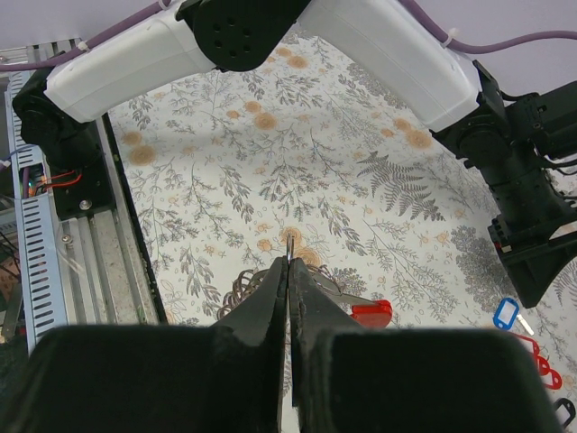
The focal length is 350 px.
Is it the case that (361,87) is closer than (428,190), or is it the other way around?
(428,190)

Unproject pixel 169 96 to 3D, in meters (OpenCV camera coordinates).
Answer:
(-0.209, -0.212, 0.598)

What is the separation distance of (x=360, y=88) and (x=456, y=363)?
0.692 metres

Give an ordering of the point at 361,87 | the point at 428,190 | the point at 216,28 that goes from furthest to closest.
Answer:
the point at 361,87 → the point at 428,190 → the point at 216,28

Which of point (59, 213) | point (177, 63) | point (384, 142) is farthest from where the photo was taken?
point (384, 142)

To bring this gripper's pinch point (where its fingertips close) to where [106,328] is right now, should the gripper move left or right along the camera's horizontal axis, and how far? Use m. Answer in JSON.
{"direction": "left", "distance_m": 0.018}

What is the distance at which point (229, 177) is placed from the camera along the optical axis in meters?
0.520

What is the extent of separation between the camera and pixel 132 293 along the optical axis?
1.360ft

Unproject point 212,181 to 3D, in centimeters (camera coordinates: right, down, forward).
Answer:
(-11.5, -5.6, 51.2)

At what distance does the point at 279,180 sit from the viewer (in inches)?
20.70

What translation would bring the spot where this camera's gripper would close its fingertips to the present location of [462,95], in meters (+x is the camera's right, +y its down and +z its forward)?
(0.151, -0.129, 0.159)

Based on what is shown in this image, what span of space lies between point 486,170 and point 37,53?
74.5 centimetres

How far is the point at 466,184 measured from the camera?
0.562 metres

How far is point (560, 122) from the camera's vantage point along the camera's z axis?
0.334 metres

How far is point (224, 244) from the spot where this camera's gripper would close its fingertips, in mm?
323

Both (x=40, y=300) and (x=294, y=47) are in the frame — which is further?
(x=294, y=47)

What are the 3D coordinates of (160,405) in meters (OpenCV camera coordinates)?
(-0.011, 0.016, 0.030)

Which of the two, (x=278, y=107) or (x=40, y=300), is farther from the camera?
(x=278, y=107)

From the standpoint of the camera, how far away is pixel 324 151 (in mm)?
567

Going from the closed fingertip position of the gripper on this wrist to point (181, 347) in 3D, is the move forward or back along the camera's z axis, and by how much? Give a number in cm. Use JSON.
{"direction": "back", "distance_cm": 11.6}

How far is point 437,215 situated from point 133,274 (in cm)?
42.6

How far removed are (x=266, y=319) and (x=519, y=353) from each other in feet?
0.187

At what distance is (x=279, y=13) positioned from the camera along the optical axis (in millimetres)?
258

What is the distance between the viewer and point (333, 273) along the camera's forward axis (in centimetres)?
45.4

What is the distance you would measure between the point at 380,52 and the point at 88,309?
402 millimetres

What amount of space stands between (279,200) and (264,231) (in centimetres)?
5.5

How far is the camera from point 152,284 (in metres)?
0.427
